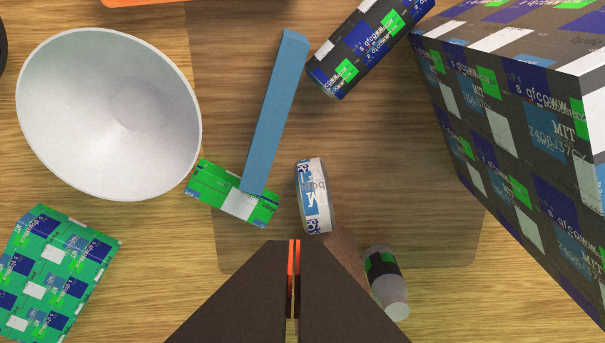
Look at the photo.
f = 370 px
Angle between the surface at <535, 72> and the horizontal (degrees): 90
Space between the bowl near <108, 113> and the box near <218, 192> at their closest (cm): 2.2
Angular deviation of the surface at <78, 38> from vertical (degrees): 25
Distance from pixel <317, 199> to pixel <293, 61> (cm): 14.1
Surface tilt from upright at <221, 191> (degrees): 90
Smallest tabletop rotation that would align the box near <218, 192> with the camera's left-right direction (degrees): 30
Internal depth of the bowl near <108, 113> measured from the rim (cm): 6.8
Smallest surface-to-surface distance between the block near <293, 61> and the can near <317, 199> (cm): 2.8
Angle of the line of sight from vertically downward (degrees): 25
